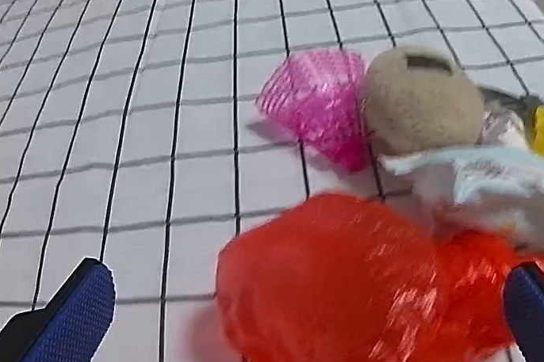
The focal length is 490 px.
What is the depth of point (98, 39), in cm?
39.2
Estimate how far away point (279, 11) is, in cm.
39.4
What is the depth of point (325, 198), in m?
0.16
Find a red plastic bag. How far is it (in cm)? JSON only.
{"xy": [364, 325], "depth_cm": 11.6}
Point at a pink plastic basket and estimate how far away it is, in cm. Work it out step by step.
Position in the image: (311, 93)
Opposite edges: (303, 142), (361, 57)
Size in the image = √((361 − 303)² + (142 − 57)²) = 103 px
Physical size ≈ 6.1 cm
Depth = focal length × physical size ÷ size in the image = 490 × 6.1 ÷ 103 = 29.0 cm
